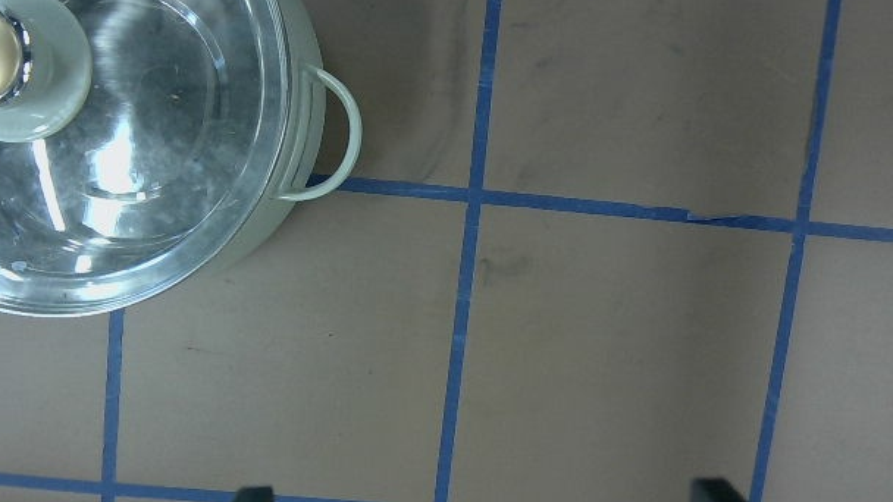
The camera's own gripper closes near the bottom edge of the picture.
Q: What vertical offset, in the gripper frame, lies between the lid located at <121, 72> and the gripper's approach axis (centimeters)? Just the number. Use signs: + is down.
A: -12.7
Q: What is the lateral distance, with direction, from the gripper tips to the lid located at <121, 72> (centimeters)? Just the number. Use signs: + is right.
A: -16.4
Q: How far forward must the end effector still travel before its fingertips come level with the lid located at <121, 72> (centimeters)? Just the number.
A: 19.0
